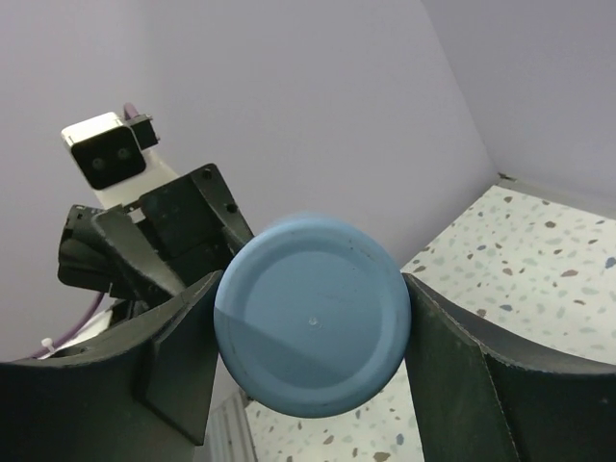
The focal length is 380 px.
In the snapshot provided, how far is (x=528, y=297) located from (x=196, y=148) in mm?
572

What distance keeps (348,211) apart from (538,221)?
34.0 cm

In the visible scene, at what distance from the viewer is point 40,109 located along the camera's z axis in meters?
0.52

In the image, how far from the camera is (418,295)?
0.12 metres

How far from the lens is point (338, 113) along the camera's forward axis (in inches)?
26.37

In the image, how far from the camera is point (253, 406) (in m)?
0.77

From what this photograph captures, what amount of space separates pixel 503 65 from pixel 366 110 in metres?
0.23

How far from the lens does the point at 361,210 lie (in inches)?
29.73

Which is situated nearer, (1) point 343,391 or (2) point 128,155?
(1) point 343,391

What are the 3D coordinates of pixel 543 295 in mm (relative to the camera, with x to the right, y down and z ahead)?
(343, 89, 565)

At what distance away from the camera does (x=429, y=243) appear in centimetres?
79.2

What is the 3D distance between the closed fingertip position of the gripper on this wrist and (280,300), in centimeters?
3.8

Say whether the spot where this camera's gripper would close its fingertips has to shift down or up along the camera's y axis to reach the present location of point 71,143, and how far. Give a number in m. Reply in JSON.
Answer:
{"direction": "up", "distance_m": 0.078}

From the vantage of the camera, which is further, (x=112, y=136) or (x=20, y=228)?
(x=20, y=228)

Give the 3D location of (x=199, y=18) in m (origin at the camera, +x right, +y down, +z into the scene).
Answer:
(-0.169, -0.318, 0.547)

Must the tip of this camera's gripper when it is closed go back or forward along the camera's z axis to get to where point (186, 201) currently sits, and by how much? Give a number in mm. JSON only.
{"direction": "forward", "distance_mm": 123}

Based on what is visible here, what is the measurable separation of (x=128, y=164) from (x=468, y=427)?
0.27 metres

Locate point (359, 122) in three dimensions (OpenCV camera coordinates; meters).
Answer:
(0.080, -0.208, 0.689)

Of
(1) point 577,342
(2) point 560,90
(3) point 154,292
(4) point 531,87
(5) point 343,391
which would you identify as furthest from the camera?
(4) point 531,87

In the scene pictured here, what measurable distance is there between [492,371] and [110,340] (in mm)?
78

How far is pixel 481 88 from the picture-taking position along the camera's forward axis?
0.69 meters

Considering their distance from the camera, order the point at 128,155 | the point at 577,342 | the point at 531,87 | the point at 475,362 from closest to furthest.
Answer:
1. the point at 475,362
2. the point at 128,155
3. the point at 577,342
4. the point at 531,87

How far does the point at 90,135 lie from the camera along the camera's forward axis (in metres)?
0.25

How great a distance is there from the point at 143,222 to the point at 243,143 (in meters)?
0.40

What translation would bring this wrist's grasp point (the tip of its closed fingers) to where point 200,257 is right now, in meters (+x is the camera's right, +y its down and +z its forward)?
(-0.083, -0.003, 0.129)

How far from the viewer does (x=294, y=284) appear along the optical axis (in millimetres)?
112
